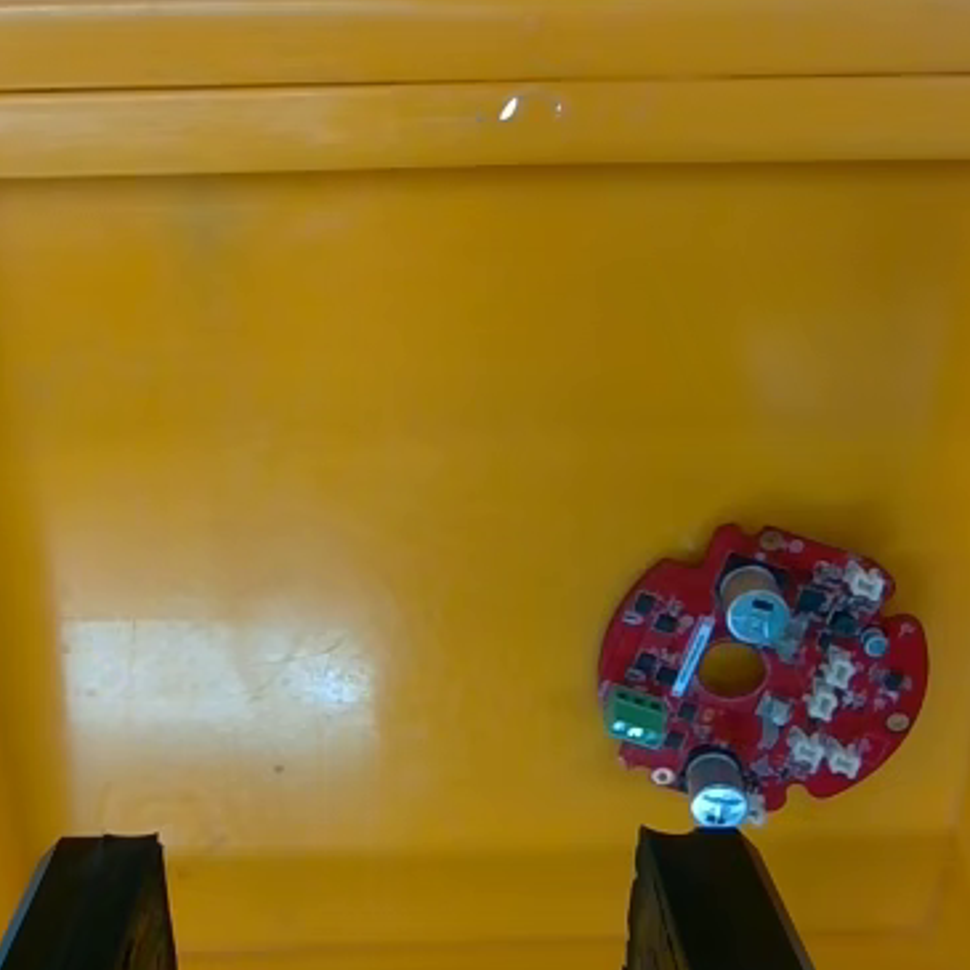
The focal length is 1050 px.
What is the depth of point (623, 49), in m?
0.184
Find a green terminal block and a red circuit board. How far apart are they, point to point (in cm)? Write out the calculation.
Green terminal block: pixel (625, 713), depth ≈ 30.0 cm
Red circuit board: pixel (843, 684), depth ≈ 29.2 cm
Difference across the image ≈ 6.1 cm
Depth difference = 30.0 − 29.2 = 0.8 cm
Total distance = √(difference across the image² + depth difference²) = √(6.1² + 0.8²) = 6.2 cm
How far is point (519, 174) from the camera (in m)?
0.254
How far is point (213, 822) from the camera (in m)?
0.329
